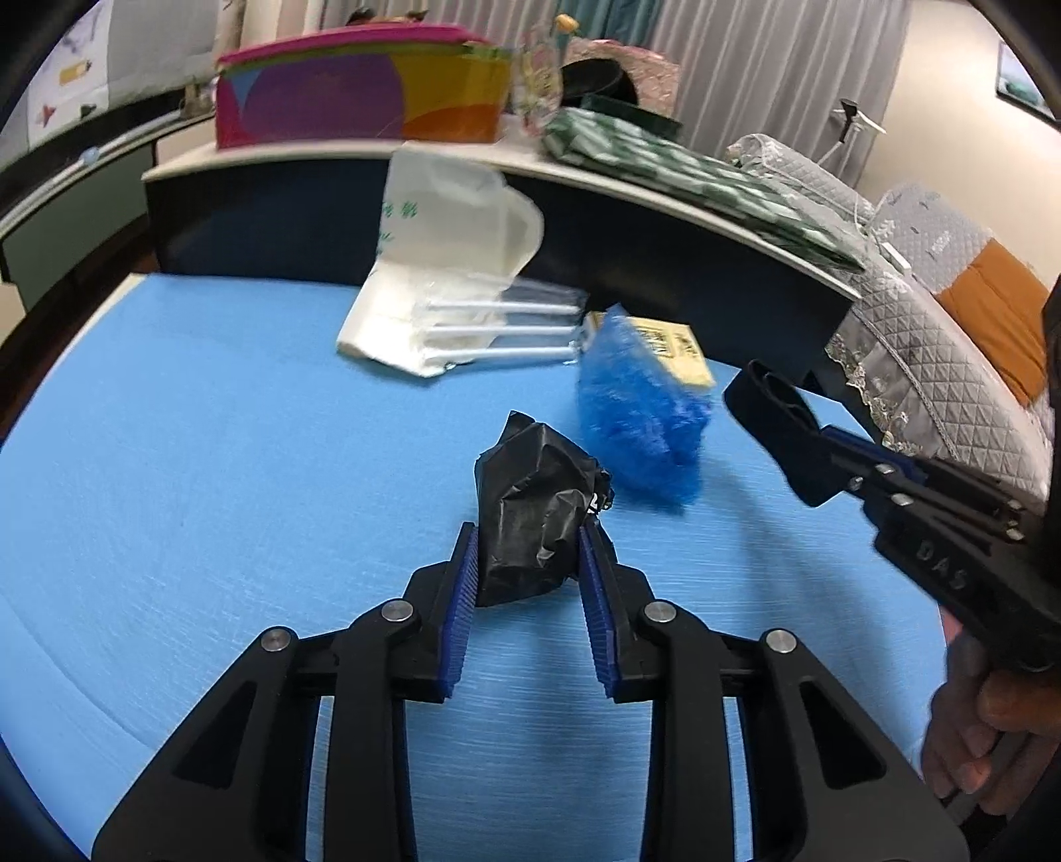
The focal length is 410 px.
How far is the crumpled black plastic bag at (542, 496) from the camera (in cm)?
12.3
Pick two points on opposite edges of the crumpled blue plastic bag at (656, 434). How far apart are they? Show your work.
Real size ≈ 7.5 cm
Edges: (581, 357), (700, 478)
Size in pixels = √((700 − 581)² + (478 − 357)²) = 170 px
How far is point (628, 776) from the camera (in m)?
0.105
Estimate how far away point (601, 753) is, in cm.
11.0
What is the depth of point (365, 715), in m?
0.047
